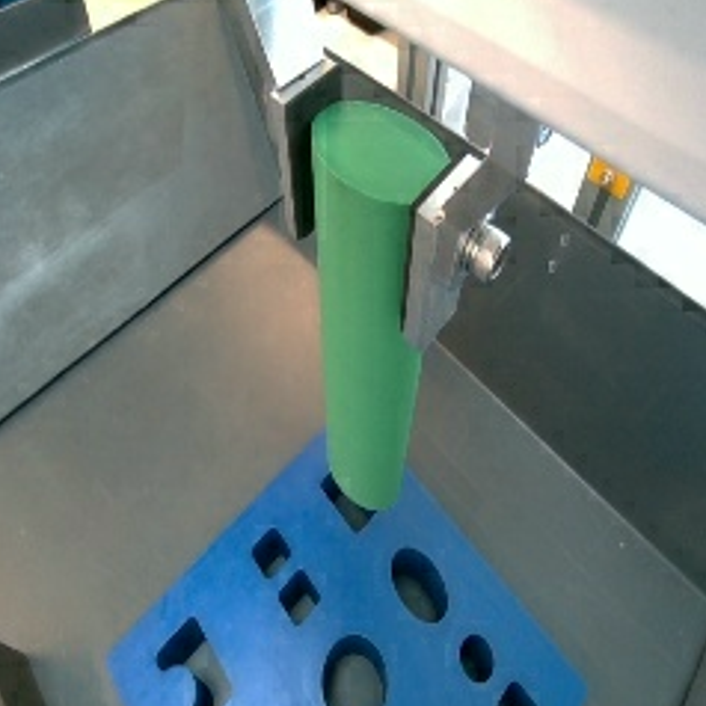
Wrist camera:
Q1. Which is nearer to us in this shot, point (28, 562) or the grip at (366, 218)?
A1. grip at (366, 218)

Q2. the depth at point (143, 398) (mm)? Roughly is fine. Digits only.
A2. 455

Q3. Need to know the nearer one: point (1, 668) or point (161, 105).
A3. point (1, 668)

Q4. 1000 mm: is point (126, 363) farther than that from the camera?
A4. no

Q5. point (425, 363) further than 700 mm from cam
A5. no

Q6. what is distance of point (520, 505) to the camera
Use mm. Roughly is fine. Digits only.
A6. 409

